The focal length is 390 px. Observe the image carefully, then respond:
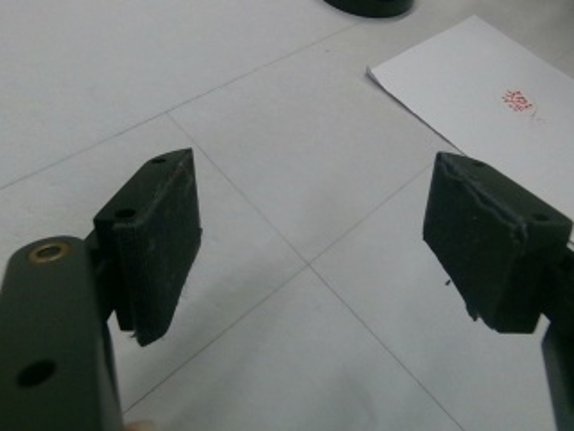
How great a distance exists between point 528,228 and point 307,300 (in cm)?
7.8

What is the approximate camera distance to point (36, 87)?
0.548 ft

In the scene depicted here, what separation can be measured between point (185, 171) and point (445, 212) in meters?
0.067

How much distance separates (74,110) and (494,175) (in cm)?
16.0

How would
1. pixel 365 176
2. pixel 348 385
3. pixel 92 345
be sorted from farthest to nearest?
pixel 365 176
pixel 348 385
pixel 92 345

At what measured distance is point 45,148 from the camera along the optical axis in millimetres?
151

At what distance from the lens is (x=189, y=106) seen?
0.173 meters

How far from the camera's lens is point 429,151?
18.0 cm

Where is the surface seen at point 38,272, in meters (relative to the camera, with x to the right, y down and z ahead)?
(-0.044, 0.010, 0.069)

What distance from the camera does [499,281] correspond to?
77 millimetres

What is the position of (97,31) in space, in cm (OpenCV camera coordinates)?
(-9.4, -9.1, 19.1)

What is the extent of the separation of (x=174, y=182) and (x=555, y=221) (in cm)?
8.0

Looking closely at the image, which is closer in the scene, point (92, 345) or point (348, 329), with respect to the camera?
point (92, 345)

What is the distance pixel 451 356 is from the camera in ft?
0.429

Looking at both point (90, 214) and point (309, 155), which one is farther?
point (309, 155)

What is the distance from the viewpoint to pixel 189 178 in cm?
10.5

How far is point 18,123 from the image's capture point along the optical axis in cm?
15.6

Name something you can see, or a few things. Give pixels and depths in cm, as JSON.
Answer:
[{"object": "small red imprint", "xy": [519, 101], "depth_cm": 20.9}]
